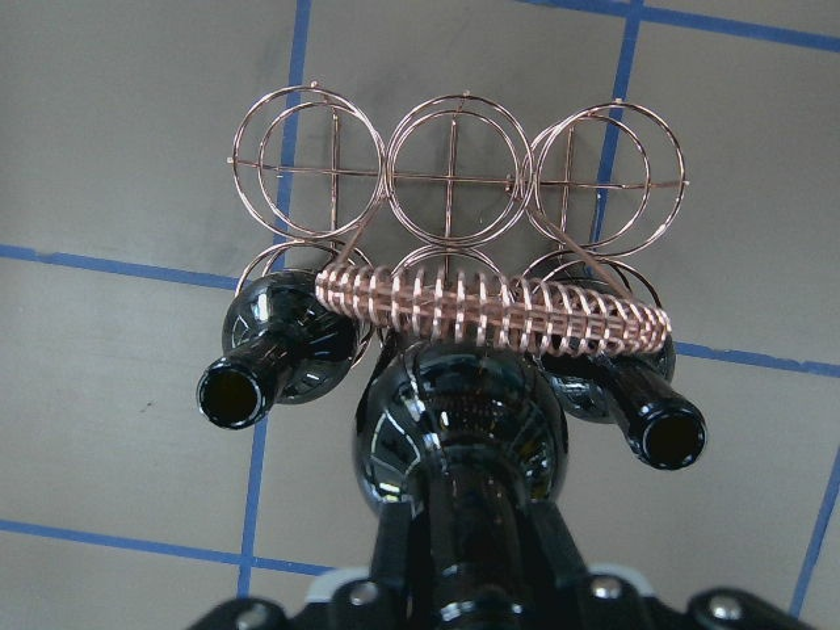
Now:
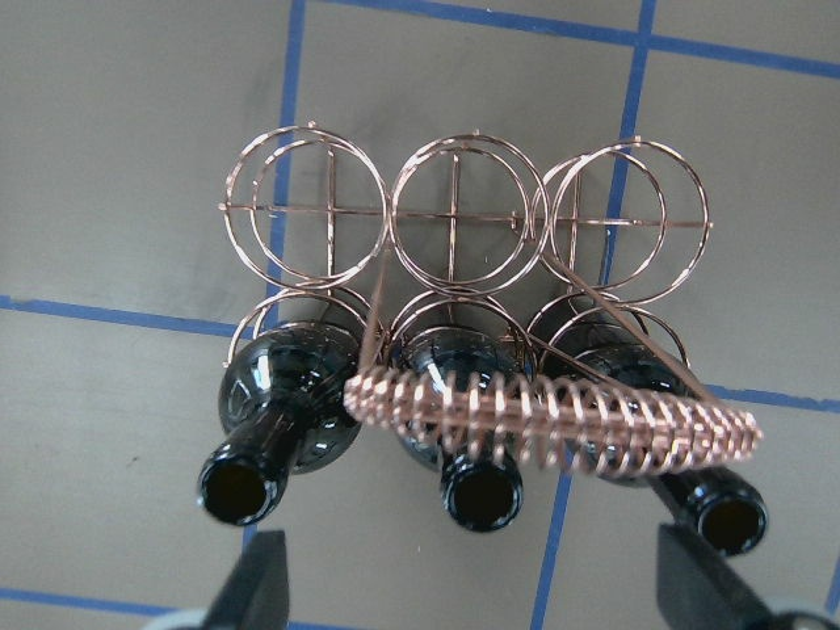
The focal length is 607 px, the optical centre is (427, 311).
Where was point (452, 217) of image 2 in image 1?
[448, 179]
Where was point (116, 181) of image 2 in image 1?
[133, 142]
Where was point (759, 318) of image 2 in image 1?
[743, 282]
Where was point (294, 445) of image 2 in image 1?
[286, 368]
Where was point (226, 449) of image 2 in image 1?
[223, 360]
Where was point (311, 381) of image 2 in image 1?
[307, 317]
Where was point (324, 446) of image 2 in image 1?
[316, 378]
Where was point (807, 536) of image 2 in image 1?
[787, 495]
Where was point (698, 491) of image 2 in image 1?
[645, 409]
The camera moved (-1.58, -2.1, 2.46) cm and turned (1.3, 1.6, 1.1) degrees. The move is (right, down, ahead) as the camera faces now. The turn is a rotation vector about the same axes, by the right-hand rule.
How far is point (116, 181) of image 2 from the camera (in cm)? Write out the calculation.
In image 1: (133, 142)
Lens distortion: small
Corrected for the turn = (133, 142) rotated by (-1.3, -1.6, -1.1) degrees = (111, 160)
Parallax in y = 160 − 181 = -21 px
Pixels from centre = 160 − 311 = -151 px
Depth = (focal length × move down − pixels from centre × move ahead) / parallax = (607 × (-2.1) − (-151) × 2.46) / (-21) = (-1274.7 − (-371.46)) / (-21) = -903.24 / (-21) = 43.0 cm
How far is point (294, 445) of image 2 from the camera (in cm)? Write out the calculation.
In image 1: (286, 368)
Lens distortion: small
Corrected for the turn = (286, 368) rotated by (-1.3, -1.6, -1.1) degrees = (269, 385)
Parallax in y = 385 − 445 = -60 px
Pixels from centre = 385 − 311 = 74 px
Depth = (focal length × move down − pixels from centre × move ahead) / parallax = (607 × (-2.1) − 74 × 2.46) / (-60) = (-1274.7 − 182.04) / (-60) = -1456.74 / (-60) = 24.3 cm
